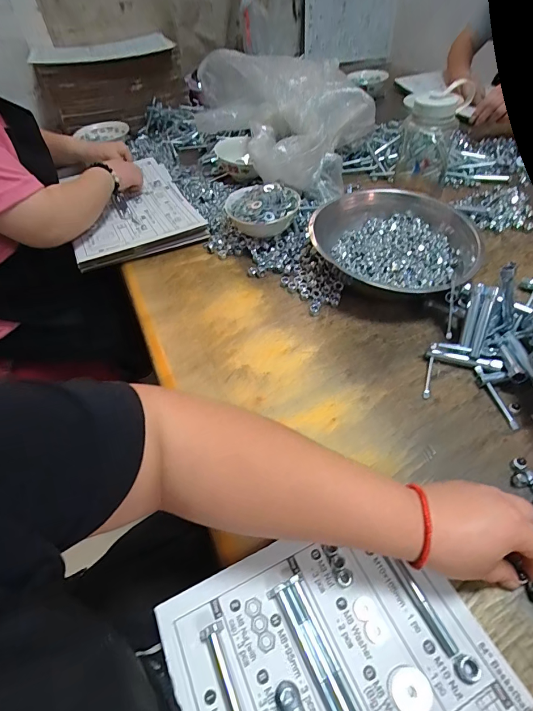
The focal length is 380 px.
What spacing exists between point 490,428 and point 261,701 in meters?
0.346

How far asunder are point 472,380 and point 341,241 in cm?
31.4

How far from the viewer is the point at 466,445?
42.5 centimetres

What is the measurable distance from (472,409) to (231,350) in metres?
0.316

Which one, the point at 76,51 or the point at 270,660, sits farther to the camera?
the point at 76,51

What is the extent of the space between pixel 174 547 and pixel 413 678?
10.24 inches

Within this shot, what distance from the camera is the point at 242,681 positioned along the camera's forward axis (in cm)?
30.2

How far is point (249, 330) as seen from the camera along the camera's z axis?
57.3cm

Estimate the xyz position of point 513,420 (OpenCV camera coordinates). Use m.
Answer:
(0.283, 0.075, 0.438)

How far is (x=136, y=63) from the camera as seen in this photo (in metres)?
1.069

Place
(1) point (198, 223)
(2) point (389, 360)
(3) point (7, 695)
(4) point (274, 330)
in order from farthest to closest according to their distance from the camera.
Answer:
1. (1) point (198, 223)
2. (4) point (274, 330)
3. (2) point (389, 360)
4. (3) point (7, 695)

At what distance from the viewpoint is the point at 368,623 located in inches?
12.60

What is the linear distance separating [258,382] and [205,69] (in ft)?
3.060

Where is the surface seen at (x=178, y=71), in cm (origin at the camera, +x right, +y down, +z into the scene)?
(-26.7, -86.0, 116.0)

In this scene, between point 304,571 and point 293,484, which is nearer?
point 293,484

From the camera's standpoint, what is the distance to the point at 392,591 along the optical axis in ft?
1.093

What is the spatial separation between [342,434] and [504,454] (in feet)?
0.567

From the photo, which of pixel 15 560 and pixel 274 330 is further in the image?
pixel 274 330

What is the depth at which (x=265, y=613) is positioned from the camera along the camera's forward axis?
0.328m

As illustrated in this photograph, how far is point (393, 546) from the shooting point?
290 mm

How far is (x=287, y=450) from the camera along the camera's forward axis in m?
0.286

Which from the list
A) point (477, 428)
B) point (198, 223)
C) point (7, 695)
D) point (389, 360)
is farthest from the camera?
point (198, 223)

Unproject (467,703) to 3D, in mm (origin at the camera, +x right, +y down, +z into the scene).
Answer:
(149, 258, 284)
